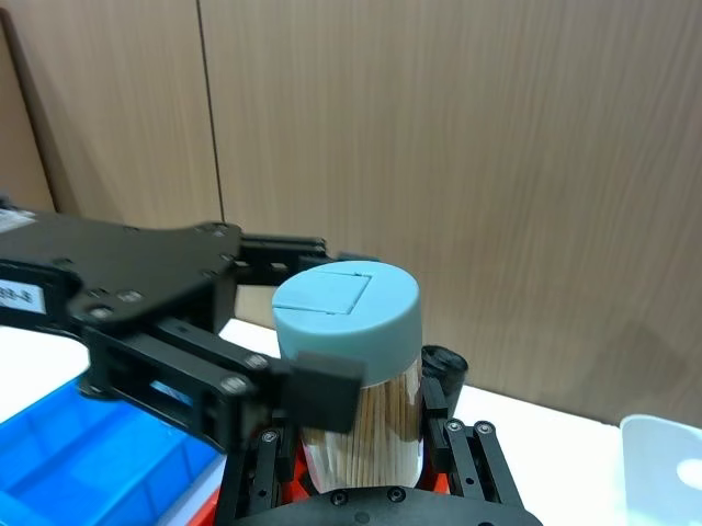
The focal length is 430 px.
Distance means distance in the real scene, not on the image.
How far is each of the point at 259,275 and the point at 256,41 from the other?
0.47m

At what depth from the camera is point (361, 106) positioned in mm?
518

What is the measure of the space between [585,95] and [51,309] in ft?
1.53

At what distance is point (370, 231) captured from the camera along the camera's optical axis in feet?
1.89

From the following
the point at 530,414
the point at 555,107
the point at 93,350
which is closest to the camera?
the point at 93,350

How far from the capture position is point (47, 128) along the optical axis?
770mm

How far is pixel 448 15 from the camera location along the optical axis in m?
0.44

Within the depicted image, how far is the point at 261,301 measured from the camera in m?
0.71

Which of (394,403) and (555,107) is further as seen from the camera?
(555,107)

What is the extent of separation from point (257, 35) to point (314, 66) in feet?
0.29

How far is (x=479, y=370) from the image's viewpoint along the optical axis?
585 mm

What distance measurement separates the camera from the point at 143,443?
1.627ft

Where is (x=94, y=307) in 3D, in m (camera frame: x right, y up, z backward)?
(-0.067, -0.012, -0.112)

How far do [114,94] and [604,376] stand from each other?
0.80 meters

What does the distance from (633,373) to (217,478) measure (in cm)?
48.4

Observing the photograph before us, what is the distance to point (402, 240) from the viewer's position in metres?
0.56

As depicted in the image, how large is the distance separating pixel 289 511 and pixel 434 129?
456 millimetres

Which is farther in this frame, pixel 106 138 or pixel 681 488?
pixel 106 138

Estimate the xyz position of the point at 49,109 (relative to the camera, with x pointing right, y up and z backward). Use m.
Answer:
(-0.524, 0.271, -0.749)

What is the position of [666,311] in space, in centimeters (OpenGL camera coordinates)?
(34.1, -5.2, -46.0)

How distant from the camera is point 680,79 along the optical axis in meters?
0.38

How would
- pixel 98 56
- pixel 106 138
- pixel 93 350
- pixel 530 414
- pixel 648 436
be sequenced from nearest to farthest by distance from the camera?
pixel 93 350 < pixel 648 436 < pixel 530 414 < pixel 98 56 < pixel 106 138

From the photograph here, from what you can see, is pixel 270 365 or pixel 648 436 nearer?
pixel 270 365
